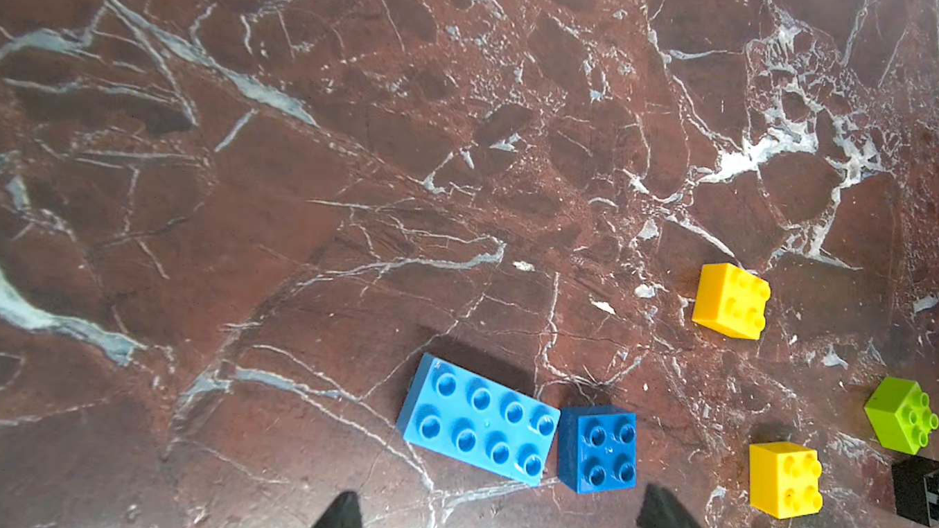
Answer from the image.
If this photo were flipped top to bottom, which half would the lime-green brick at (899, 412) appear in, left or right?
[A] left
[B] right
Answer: [B]
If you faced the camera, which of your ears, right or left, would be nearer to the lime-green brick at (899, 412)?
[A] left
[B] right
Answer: [A]
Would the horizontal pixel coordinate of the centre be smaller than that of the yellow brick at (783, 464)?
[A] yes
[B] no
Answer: [A]
